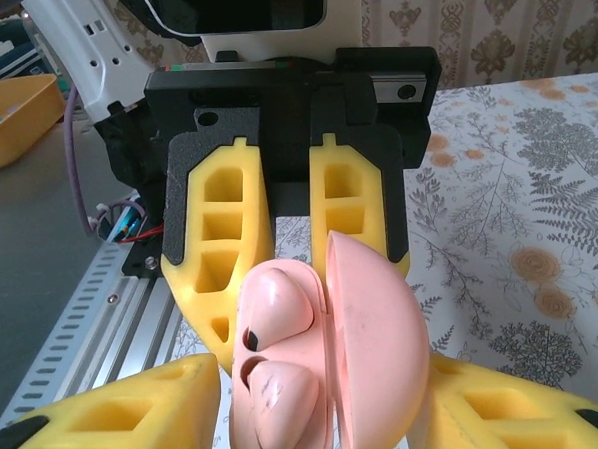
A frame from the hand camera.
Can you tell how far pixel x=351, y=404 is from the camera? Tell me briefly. The depth of pixel x=351, y=404 is 0.066 m.
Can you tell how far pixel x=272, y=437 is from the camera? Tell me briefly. The depth of pixel x=272, y=437 is 0.069 m.
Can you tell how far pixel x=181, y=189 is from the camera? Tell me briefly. The depth of pixel x=181, y=189 is 0.107 m.
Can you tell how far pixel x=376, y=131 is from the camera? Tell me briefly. The depth of pixel x=376, y=131 is 0.113 m.
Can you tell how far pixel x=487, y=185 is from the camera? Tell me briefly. The depth of pixel x=487, y=185 is 0.427 m.
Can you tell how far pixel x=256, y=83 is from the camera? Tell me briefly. The depth of pixel x=256, y=83 is 0.121 m.
